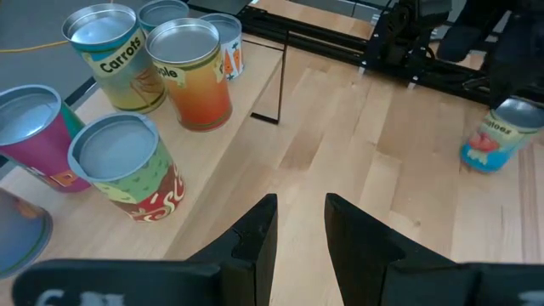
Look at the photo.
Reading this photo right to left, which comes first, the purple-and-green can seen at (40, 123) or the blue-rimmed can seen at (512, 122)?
the blue-rimmed can
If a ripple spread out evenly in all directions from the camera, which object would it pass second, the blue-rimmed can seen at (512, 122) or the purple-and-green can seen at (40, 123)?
the blue-rimmed can
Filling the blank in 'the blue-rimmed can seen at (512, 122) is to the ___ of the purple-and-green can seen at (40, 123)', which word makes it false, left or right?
left
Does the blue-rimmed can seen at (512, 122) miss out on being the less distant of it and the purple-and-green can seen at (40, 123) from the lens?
yes
